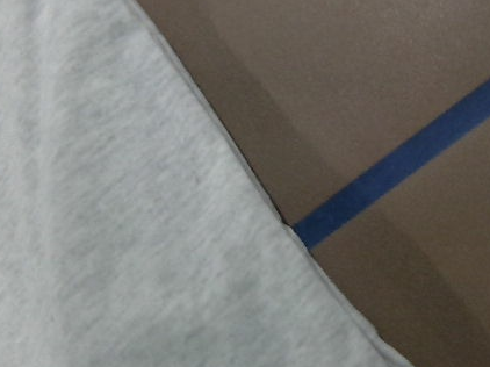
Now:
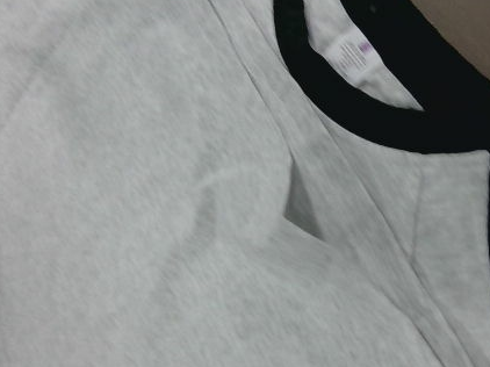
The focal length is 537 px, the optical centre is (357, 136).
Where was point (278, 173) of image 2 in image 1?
out of view
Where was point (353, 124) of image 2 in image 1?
out of view
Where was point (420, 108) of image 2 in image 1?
out of view
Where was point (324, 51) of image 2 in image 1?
out of view
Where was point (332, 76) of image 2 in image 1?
out of view
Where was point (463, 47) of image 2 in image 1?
out of view
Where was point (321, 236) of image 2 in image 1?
out of view
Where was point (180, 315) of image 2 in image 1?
out of view
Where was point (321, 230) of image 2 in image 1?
out of view
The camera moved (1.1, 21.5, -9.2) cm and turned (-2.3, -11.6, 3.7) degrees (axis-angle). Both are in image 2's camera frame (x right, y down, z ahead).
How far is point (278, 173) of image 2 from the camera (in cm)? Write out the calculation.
Match in image 1: out of view, so can't triangulate
Estimated depth ≈ 27.1 cm
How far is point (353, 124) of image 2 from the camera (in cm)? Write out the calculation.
Match in image 1: out of view, so can't triangulate
Estimated depth ≈ 25.9 cm
